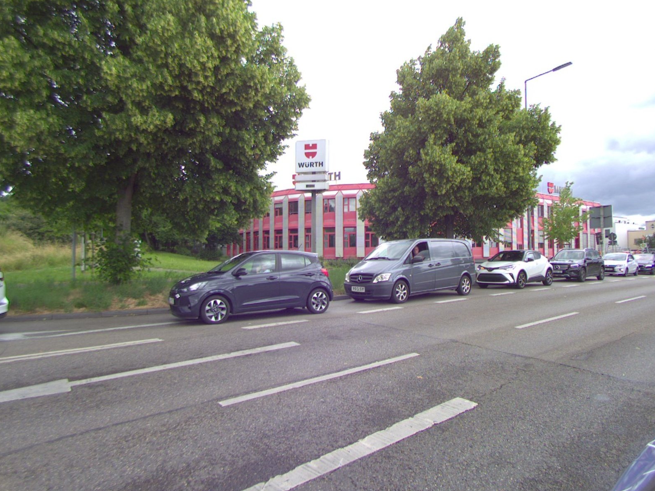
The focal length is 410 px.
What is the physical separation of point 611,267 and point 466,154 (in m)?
14.8

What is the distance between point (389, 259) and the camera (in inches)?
465

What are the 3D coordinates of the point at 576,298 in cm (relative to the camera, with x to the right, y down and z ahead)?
(717, 148, 1179)

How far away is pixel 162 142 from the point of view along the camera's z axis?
931 centimetres

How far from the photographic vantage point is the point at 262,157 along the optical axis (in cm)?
1184

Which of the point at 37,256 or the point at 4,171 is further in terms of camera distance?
the point at 37,256

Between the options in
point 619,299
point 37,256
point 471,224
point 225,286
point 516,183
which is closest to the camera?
point 225,286

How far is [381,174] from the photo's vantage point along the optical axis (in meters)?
22.1

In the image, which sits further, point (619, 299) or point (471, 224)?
point (471, 224)

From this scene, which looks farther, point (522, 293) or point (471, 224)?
point (471, 224)

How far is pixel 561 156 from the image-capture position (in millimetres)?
19001

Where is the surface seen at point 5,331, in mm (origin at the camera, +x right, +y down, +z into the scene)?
(-6069, 1552, 7819)

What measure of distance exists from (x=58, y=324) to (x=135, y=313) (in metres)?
1.79

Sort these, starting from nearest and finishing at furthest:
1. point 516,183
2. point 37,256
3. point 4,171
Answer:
1. point 4,171
2. point 516,183
3. point 37,256

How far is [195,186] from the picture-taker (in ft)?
37.2

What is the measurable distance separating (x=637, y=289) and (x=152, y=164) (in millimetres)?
16974

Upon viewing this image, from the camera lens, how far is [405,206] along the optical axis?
753 inches

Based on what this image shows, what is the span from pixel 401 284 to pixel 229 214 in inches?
211

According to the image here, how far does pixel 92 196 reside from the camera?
40.1 ft

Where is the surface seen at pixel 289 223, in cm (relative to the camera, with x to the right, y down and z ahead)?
(-404, -225, 4317)

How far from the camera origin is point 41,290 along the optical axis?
10.5m

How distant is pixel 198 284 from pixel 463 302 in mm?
6890

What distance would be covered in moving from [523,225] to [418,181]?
99.7 ft
